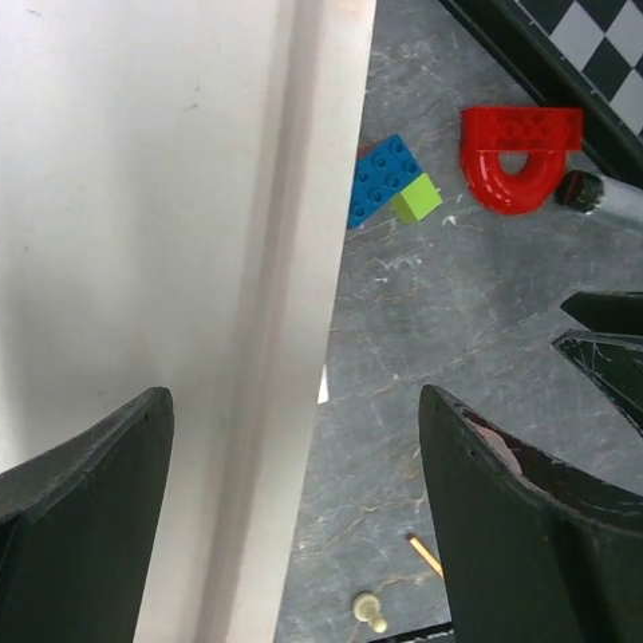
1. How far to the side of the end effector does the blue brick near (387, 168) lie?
6.2 cm to the right.
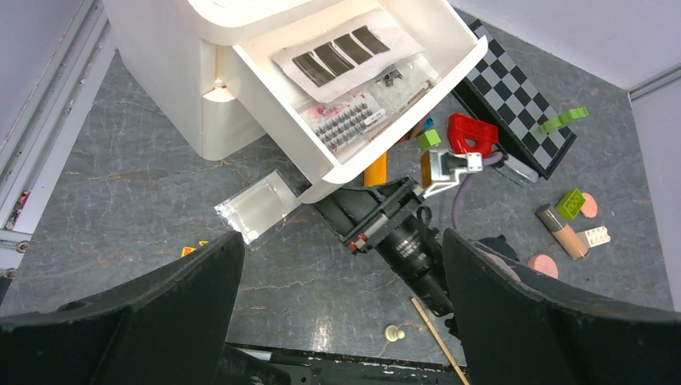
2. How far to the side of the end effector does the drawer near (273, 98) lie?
5.4 cm to the left.
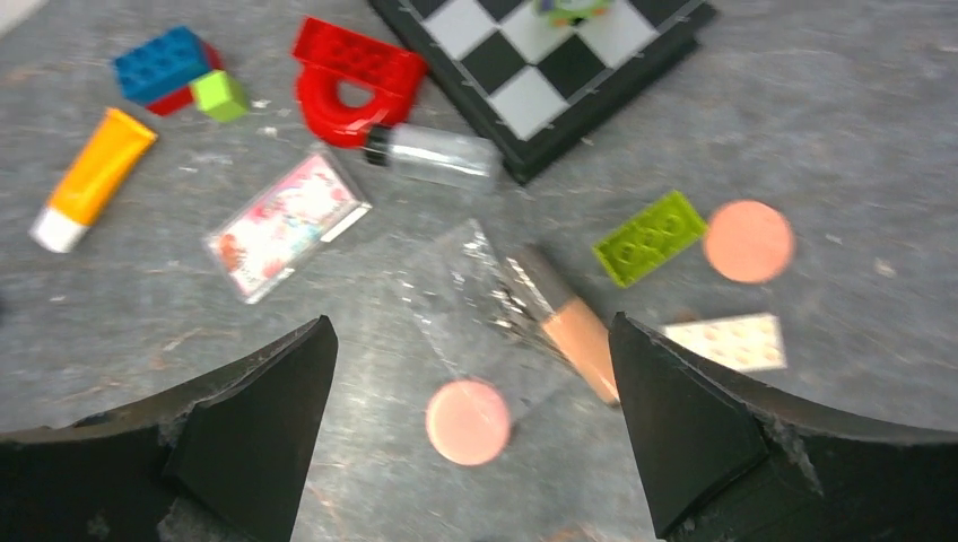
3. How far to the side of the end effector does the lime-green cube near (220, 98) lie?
18.7 cm to the left.
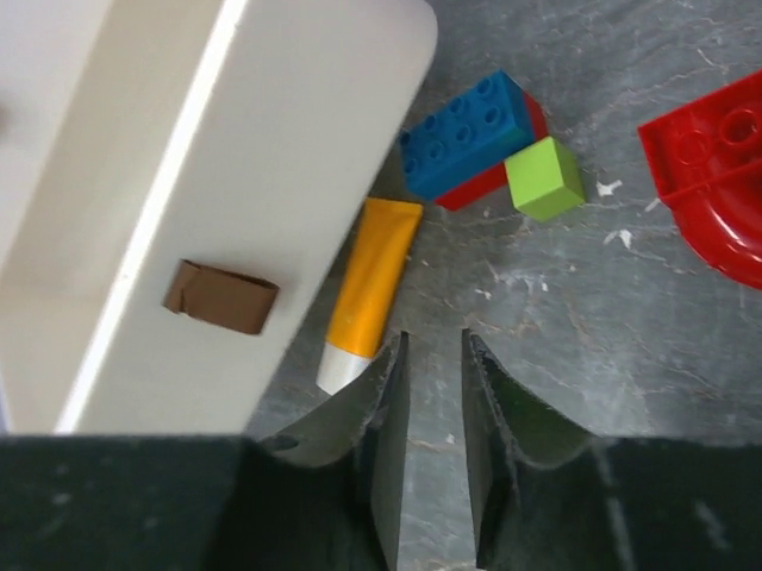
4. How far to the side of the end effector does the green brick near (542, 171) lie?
4.6 cm to the right.
